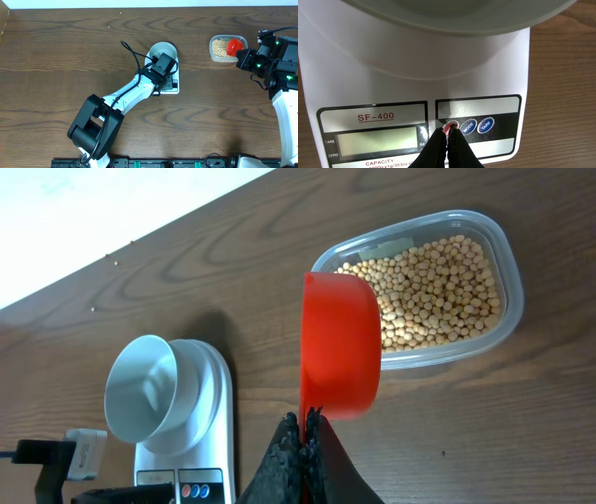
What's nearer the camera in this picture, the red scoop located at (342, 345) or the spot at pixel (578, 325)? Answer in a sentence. Pretty sure it's the red scoop located at (342, 345).
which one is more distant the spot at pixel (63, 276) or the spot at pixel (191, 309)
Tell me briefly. Looks like the spot at pixel (63, 276).
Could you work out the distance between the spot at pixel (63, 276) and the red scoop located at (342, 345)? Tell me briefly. Straight line: 31.0 inches.
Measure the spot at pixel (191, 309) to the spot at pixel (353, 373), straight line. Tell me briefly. ~15.5 inches
